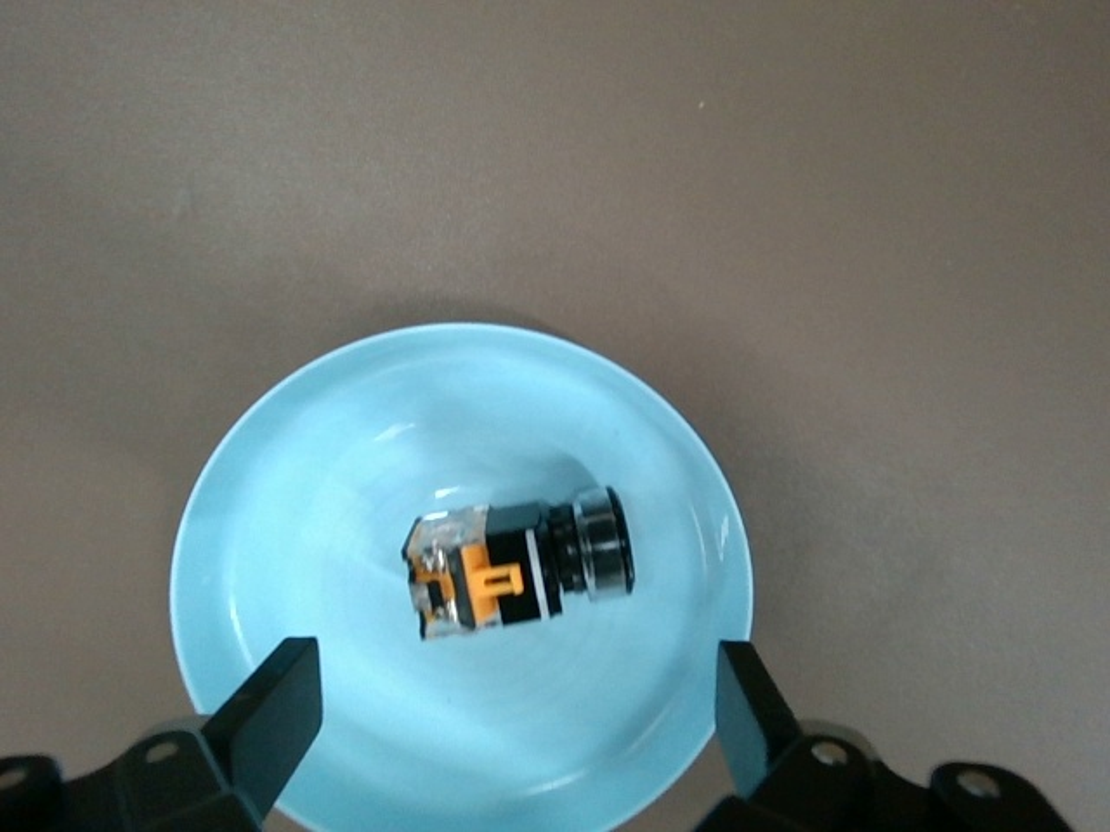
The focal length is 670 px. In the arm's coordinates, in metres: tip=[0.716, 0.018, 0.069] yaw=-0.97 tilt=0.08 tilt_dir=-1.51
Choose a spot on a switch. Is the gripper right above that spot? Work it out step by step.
Switch: at (517, 571)
Going straight down, the gripper lands at: (517, 617)
Offset right in the image ≈ 0.000 m
Offset up in the image ≈ 0.014 m
Image right, in the arm's axes = (cos(yaw), sin(yaw)) = (cos(-0.97), sin(-0.97)) = (0.565, -0.825)
Image up, in the arm's axes = (-sin(yaw), cos(yaw)) = (0.825, 0.565)
Move = offset right × image right + offset up × image up = 0.000 × (0.565, -0.825) + 0.014 × (0.825, 0.565) = (0.012, 0.008) m
New position = tip + move = (0.716, 0.018) + (0.012, 0.008) = (0.728, 0.026) m
Length of the move = √(0.012² + 0.008²) = 0.014 m
Lined up (within 0.02 m)? 0.014 < 0.02, so yes
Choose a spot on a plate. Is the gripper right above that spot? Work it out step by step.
Plate: at (330, 484)
Going straight down, the gripper lands at: (517, 617)
Offset right in the image ≈ -0.061 m
Offset up in the image ≈ 0.035 m
Image right, in the arm's axes = (cos(yaw), sin(yaw)) = (cos(-0.97), sin(-0.97)) = (0.565, -0.825)
Image up, in the arm's axes = (-sin(yaw), cos(yaw)) = (0.825, 0.565)
Move = offset right × image right + offset up × image up = -0.061 × (0.565, -0.825) + 0.035 × (0.825, 0.565) = (-0.006, 0.070) m
New position = tip + move = (0.716, 0.018) + (-0.006, 0.070) = (0.710, 0.088) m
Length of the move = √((-0.006)² + 0.070²) = 0.070 m
Lined up (within 0.02 m)? 0.070 ≥ 0.02, so no
